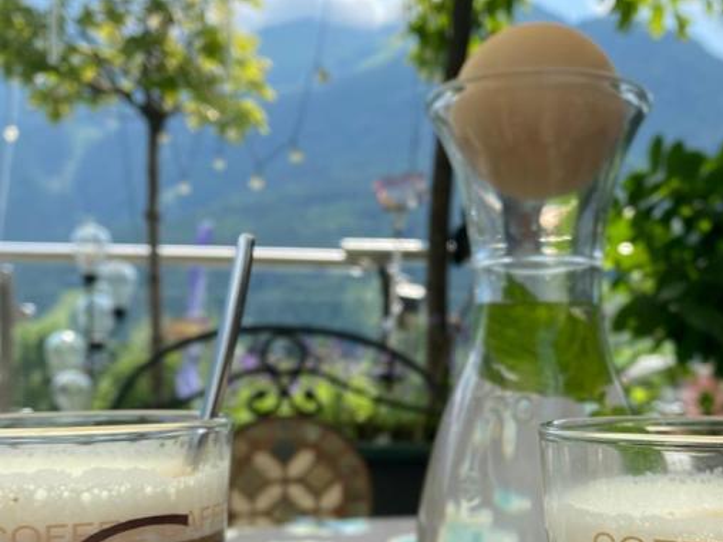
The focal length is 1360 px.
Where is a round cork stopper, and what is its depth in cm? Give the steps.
Pixel: (538, 110)
Endpoints: (531, 198), (544, 23)
Size in the image = sqrt((544 - 531)^2 + (198 - 23)^2) = 175 px
Real size ≈ 6.4 cm
Distance = focal length * real size / size in the image = 1360 * 6.4 / 175 = 49.7 cm
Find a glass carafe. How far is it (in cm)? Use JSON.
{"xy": [510, 394], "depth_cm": 52.0}
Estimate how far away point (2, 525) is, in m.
0.344
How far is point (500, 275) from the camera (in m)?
0.521
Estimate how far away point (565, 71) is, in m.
0.482
